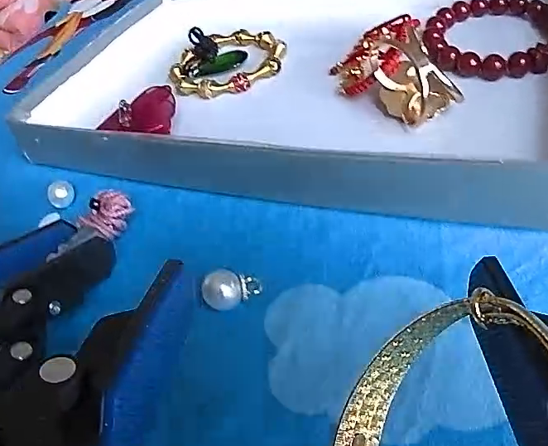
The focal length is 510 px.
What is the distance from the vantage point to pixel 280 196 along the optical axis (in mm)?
197

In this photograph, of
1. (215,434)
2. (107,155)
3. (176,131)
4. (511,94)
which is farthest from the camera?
(176,131)

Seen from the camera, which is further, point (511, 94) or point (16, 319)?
point (511, 94)

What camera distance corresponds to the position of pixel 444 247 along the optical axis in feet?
0.539

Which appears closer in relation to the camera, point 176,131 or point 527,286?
point 527,286

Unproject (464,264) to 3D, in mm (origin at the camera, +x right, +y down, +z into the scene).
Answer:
(61, 15, 158)

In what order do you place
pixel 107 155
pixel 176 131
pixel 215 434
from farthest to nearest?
pixel 176 131
pixel 107 155
pixel 215 434

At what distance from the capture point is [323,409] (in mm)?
139

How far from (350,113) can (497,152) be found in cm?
7.1

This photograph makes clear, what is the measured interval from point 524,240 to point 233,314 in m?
0.100

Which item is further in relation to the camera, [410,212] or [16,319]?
[410,212]

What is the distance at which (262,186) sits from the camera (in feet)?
0.640

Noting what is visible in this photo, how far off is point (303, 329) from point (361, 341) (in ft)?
0.063

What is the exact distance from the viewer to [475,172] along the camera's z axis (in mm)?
145

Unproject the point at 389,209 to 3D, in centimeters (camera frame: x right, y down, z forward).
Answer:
(4.0, -0.4, 17.6)

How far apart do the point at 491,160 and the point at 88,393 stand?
0.122m

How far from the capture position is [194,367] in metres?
0.161

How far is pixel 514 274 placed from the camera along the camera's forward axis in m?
0.148

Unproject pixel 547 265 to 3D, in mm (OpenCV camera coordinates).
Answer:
(86, 16, 146)

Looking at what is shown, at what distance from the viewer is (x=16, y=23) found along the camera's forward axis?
1009mm

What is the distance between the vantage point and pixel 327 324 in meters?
0.158

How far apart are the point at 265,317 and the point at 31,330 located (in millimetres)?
76
